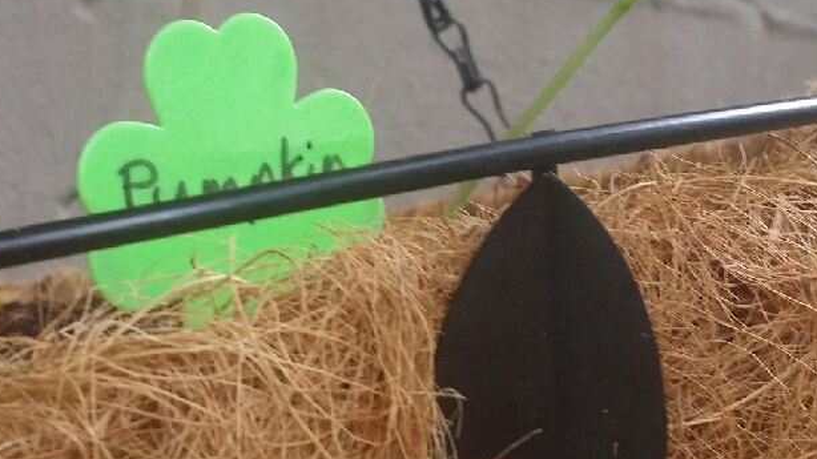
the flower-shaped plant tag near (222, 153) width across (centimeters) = 6.2
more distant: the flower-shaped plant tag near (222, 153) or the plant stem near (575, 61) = plant stem
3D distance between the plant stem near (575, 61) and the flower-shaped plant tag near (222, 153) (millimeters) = 97
